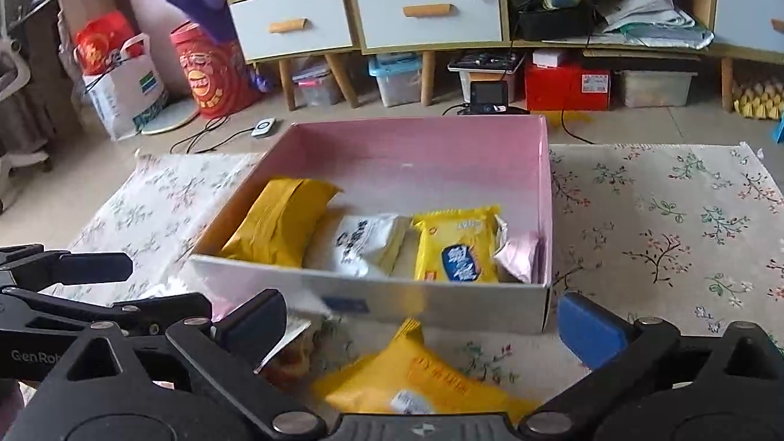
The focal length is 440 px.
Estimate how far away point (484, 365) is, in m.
0.24
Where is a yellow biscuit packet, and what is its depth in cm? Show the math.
Pixel: (457, 241)
Endpoints: (420, 244), (495, 244)
Apparent span = 495 - 420 = 75 px
Real span ≈ 5.1 cm
Distance from the camera = focal length * real span / apparent span = 440 * 5.1 / 75 = 29.9 cm
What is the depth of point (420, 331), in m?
0.25
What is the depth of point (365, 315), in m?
0.27
